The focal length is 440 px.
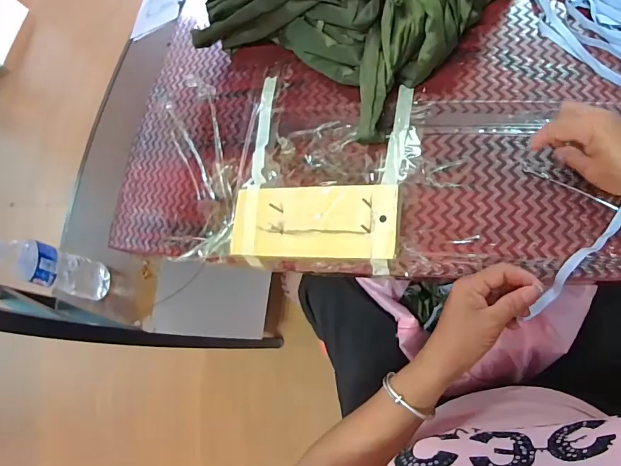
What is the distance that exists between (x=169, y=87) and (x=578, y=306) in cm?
68.8

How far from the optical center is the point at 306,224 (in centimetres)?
49.0

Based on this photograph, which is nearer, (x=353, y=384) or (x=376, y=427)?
(x=376, y=427)

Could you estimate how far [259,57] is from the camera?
0.609 m

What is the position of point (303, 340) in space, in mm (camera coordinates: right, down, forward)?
(-23, 255, 1016)

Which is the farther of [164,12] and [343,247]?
[164,12]

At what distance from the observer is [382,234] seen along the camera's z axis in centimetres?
45.4

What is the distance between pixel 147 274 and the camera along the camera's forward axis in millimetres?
655

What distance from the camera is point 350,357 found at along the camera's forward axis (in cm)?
58.2

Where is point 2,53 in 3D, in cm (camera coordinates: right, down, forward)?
(-199.6, -101.6, 203.5)

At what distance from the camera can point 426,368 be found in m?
0.366

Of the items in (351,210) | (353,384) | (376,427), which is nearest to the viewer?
(376,427)

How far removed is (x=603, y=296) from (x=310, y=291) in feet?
1.363

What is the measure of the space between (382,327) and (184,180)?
348mm

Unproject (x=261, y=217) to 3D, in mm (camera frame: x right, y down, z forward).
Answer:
(-58, -18, 515)

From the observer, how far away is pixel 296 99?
565 millimetres

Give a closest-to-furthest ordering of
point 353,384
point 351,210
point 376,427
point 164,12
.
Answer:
point 376,427 → point 351,210 → point 353,384 → point 164,12

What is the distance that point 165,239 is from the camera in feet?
1.959

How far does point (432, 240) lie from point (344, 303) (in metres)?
0.189

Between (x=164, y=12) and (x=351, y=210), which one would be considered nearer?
(x=351, y=210)

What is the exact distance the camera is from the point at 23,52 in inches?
80.54

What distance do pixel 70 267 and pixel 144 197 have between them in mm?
182

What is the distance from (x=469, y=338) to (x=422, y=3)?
34.7cm
